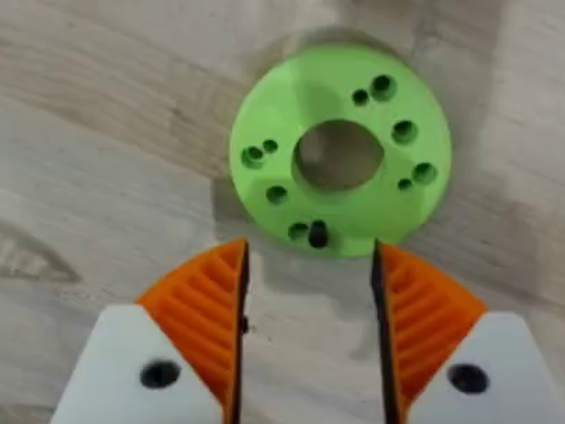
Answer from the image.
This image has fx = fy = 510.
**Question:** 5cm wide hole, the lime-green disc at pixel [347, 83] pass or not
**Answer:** No.

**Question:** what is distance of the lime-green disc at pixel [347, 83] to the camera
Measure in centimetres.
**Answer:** About 19.1cm.

